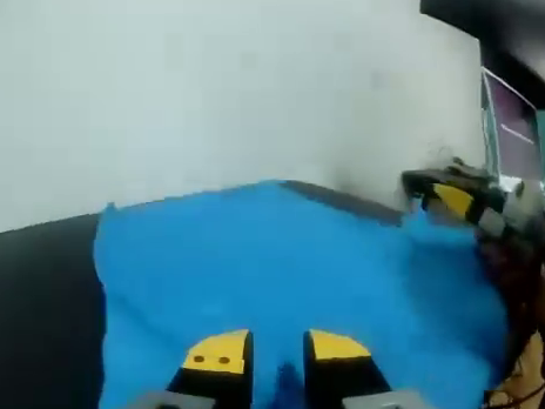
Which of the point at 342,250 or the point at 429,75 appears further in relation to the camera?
the point at 429,75

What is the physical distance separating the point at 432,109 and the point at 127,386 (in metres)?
1.648

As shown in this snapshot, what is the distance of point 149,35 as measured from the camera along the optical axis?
0.492m

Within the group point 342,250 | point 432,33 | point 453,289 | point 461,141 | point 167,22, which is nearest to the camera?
point 453,289

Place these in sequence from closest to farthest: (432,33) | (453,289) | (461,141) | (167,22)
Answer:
(453,289) → (167,22) → (432,33) → (461,141)

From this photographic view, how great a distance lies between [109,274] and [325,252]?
27.9 cm

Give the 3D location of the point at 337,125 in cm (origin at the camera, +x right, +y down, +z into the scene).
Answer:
(24.0, -29.9, 87.8)

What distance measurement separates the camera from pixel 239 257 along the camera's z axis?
301mm

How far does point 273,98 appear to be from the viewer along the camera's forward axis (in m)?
0.724

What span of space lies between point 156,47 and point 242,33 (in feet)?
0.835

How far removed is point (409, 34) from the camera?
942mm

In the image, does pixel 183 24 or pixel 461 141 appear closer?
pixel 183 24

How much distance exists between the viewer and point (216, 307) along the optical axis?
209 millimetres

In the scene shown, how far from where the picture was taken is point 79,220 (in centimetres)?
46.7

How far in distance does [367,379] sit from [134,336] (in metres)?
0.182

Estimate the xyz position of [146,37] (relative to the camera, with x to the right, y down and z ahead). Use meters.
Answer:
(-0.338, -0.451, 0.489)

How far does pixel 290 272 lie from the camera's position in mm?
272

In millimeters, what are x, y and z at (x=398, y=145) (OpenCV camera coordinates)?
(615, -301, 1090)

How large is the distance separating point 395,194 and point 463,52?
1490 millimetres

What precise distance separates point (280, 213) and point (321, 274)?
212 mm

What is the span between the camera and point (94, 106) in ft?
1.565

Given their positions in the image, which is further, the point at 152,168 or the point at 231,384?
the point at 152,168

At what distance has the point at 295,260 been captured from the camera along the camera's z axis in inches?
11.65
